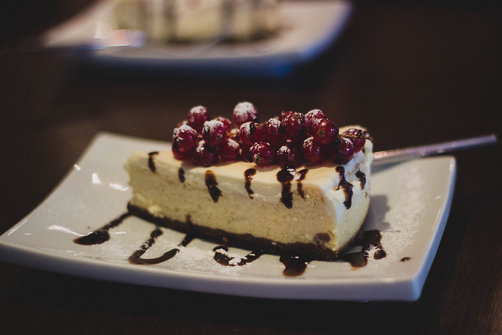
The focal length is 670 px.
Prompt: What's the depth of the red currant cluster in this frame in mm? Just the number.
Response: 272

